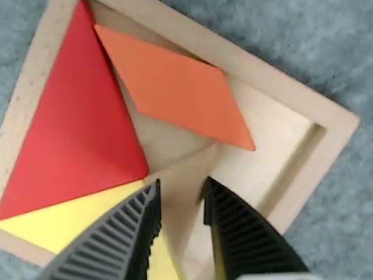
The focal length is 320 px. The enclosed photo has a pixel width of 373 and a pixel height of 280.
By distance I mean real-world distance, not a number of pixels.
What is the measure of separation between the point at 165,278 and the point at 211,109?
2.96 inches

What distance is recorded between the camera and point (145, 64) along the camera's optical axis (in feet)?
0.332

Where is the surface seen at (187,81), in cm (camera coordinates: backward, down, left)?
(-10.3, -1.9, 0.0)

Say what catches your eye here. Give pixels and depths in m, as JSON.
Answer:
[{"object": "orange parallelogram", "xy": [173, 86], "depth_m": 0.104}]

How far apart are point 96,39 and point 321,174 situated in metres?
0.090

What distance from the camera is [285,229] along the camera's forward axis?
0.127 metres

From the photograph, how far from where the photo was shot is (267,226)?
0.307 feet

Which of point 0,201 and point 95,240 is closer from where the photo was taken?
point 95,240

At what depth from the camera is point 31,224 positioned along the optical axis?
4.93 inches

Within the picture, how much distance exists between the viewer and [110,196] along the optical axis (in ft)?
0.394

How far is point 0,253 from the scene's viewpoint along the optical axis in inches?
5.53

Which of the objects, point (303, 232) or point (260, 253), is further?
point (303, 232)

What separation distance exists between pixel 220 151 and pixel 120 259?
0.168ft

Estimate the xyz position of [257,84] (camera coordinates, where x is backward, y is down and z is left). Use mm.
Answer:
(-104, -18, -23)

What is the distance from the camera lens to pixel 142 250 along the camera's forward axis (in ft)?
0.310

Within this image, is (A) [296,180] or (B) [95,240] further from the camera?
(A) [296,180]

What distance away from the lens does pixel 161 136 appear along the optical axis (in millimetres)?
113

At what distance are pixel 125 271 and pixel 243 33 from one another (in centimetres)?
7.6
